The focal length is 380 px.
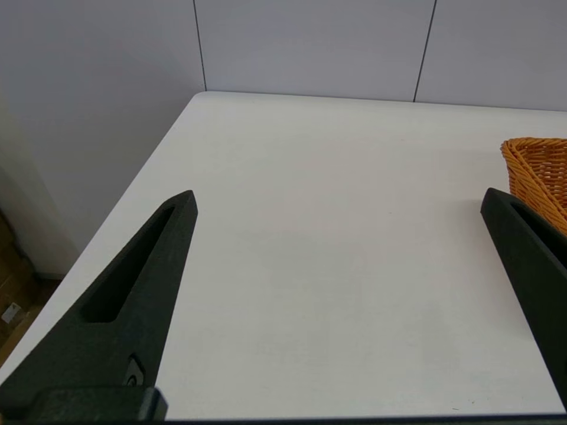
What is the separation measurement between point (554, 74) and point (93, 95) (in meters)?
0.86

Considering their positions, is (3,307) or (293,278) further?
(3,307)

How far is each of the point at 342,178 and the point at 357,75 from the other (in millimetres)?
274

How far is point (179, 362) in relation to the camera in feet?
1.01

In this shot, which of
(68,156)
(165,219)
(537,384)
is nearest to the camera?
(165,219)

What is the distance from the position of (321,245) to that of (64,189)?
0.78m

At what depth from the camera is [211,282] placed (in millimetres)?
370

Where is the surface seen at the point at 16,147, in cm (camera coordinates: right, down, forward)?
(-58.7, -14.3, 89.4)

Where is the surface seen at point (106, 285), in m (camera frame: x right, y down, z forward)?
(-0.037, 0.016, 0.084)

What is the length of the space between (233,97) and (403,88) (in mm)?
310

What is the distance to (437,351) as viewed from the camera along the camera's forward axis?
1.013 feet

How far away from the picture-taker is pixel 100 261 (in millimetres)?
389

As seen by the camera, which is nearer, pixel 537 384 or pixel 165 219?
pixel 165 219

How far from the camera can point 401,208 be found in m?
0.46

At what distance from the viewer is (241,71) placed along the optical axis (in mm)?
703

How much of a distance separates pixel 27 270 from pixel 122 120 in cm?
65.0

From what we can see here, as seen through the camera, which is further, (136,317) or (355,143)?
(355,143)

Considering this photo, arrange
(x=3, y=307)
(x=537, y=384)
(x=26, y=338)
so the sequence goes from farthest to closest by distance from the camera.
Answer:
1. (x=3, y=307)
2. (x=26, y=338)
3. (x=537, y=384)

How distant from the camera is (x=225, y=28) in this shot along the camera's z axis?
659 mm

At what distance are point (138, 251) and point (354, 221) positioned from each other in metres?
0.36

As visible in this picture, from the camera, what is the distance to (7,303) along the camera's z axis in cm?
111.1

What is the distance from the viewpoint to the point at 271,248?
0.40 metres

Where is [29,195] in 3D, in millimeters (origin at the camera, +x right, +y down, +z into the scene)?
(-621, -42, 987)
